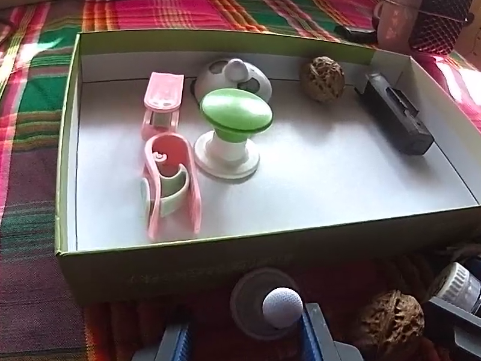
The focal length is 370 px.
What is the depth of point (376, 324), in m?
0.125
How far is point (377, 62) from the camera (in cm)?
24.8
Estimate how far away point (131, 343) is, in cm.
12.1
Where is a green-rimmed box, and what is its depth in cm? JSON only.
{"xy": [329, 192], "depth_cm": 18.5}
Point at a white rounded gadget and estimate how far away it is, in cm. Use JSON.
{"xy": [229, 73], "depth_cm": 19.3}
